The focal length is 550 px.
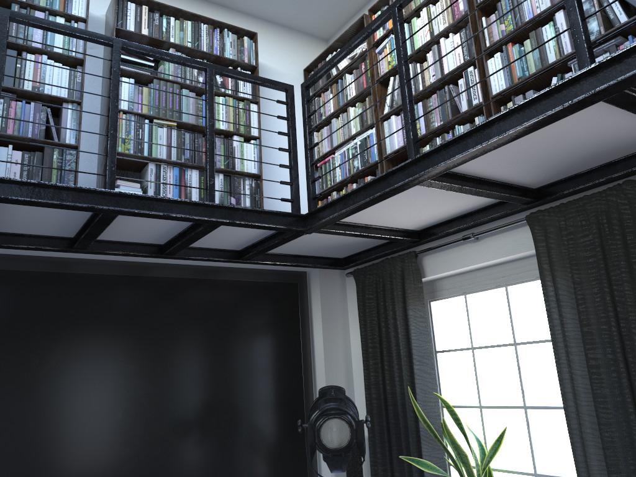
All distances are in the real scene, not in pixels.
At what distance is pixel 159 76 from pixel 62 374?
1.93 m

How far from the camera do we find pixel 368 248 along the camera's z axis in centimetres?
401

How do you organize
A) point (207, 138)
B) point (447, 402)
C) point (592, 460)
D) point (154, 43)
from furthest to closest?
1. point (154, 43)
2. point (447, 402)
3. point (207, 138)
4. point (592, 460)

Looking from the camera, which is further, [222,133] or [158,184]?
[222,133]

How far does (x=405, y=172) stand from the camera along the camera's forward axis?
249 centimetres

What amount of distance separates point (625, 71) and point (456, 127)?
58.1 inches

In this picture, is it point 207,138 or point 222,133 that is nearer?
point 207,138

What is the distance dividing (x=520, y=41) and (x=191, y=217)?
196cm

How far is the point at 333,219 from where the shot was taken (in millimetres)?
2940

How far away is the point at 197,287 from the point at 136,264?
44cm

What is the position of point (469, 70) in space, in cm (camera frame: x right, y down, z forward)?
(86, -82, 311)

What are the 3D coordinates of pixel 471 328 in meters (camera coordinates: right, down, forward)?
(0.95, 0.69, 3.42)

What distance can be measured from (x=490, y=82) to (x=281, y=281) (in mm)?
2088

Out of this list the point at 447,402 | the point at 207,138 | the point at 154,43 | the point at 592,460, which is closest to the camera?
the point at 592,460

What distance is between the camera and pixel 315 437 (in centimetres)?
295

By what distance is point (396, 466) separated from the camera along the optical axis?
3.48 meters

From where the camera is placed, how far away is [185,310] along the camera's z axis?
3701mm

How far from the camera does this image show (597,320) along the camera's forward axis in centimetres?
253

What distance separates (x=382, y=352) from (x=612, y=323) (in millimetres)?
1639

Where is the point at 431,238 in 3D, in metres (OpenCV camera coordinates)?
(0.73, 0.14, 3.51)

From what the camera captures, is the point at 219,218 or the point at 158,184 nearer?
the point at 219,218

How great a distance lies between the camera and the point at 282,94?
14.8 feet

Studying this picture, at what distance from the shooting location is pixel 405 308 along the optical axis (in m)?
3.61
